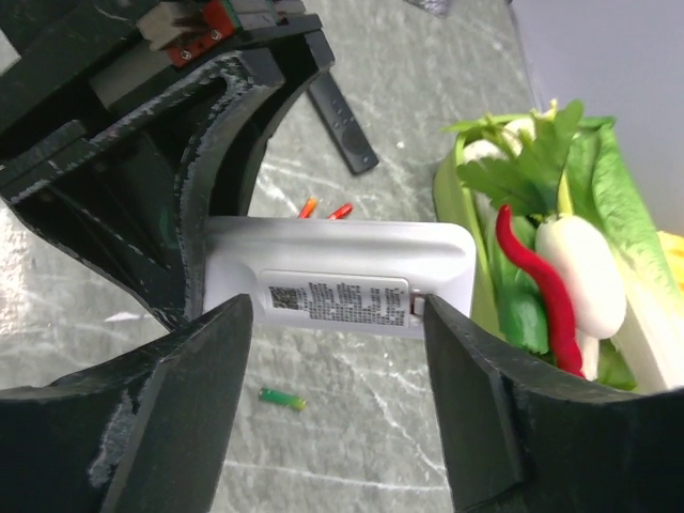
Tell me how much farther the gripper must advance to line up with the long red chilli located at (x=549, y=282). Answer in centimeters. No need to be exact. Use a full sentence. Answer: Projected onto the approach axis, the distance from the fingertips to the long red chilli located at (x=549, y=282) comes to 13 centimeters.
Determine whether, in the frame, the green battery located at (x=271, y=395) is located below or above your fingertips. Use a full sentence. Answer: The green battery located at (x=271, y=395) appears below the fingertips in the frame.
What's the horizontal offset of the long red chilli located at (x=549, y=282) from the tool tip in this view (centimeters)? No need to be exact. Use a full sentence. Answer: I need to move sideways to line up with the long red chilli located at (x=549, y=282), and the move is 18 centimeters right.
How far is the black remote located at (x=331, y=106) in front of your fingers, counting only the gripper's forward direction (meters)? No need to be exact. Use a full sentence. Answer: The gripper's remaining advance to be level with the black remote located at (x=331, y=106) is 0.36 meters.
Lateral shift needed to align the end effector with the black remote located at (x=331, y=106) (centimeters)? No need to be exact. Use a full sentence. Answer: I need to move sideways to line up with the black remote located at (x=331, y=106), and the move is 2 centimeters left.
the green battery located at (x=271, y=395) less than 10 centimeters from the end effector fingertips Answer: no
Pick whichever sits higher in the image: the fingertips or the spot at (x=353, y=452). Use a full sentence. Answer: The fingertips are higher in the image.
